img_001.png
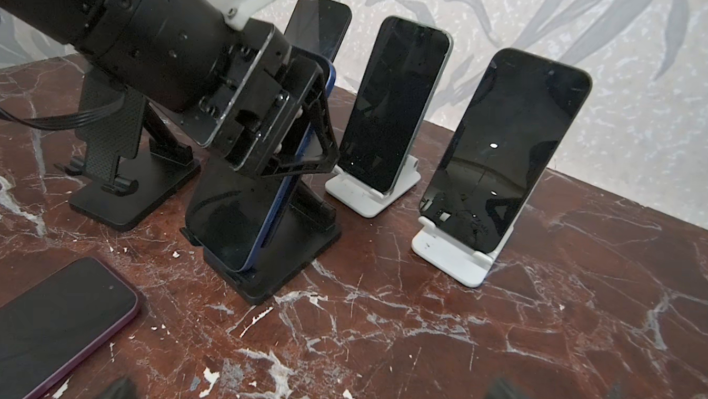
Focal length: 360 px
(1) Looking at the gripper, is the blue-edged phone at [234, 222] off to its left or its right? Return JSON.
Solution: {"estimate": "left"}
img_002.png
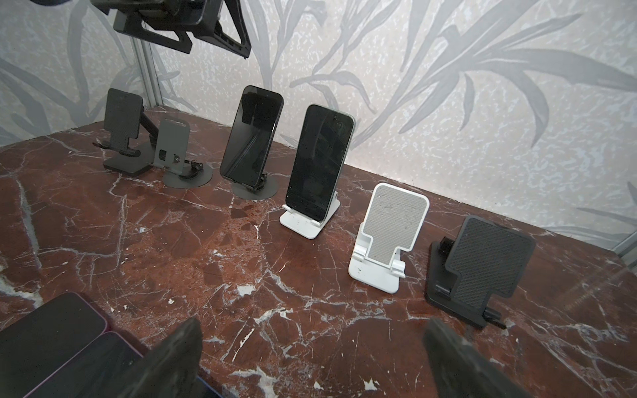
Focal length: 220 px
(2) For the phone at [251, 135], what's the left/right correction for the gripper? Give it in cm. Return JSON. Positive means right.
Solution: {"right_cm": -10.0}
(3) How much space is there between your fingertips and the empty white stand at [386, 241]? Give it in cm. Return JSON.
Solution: {"estimate_cm": 21.5}
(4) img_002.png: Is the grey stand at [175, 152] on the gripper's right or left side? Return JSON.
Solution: {"estimate": "left"}
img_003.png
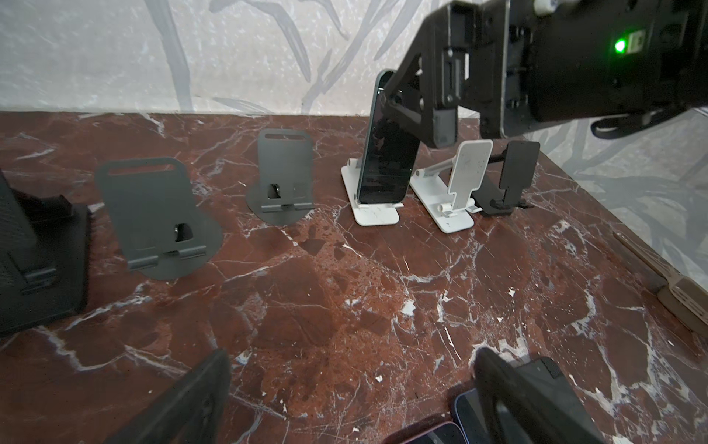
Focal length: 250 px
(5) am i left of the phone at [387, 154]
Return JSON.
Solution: {"estimate": true}
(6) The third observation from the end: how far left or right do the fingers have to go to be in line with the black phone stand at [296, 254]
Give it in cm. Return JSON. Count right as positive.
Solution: {"right_cm": -1.2}
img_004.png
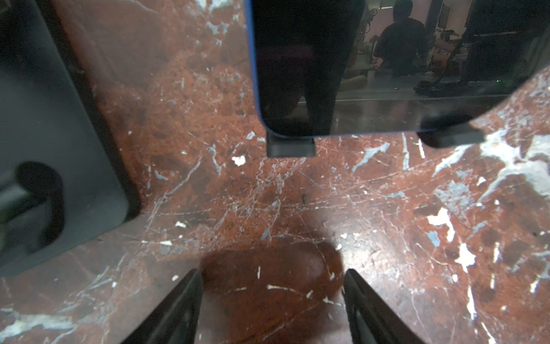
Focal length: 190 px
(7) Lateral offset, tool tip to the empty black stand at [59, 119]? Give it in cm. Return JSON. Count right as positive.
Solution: {"right_cm": -9.7}
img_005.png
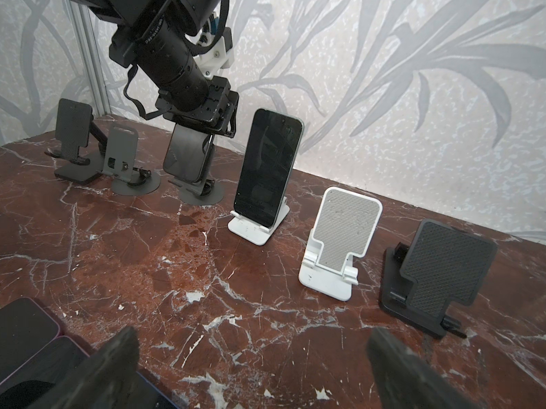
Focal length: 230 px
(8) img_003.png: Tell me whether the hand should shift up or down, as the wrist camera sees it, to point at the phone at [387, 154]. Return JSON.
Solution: {"estimate": "up"}
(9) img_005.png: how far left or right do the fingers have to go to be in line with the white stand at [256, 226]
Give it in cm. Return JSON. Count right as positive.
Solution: {"right_cm": 0.6}
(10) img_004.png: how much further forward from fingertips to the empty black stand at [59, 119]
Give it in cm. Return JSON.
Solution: {"estimate_cm": 2.5}
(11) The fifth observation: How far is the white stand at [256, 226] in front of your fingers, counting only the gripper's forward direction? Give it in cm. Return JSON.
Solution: {"estimate_cm": 24.3}
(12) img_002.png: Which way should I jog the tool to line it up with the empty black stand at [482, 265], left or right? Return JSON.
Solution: {"estimate": "right"}
